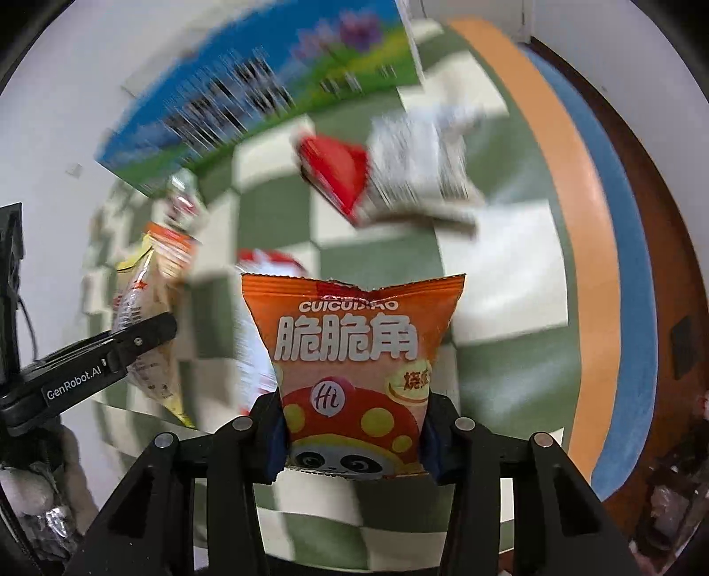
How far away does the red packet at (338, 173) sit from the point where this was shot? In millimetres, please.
167
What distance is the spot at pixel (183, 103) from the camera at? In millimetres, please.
168
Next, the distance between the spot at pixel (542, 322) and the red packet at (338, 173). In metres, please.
0.160
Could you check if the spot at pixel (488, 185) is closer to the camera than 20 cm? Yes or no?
yes
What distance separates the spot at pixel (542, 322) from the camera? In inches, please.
5.3
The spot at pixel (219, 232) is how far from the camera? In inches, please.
9.0
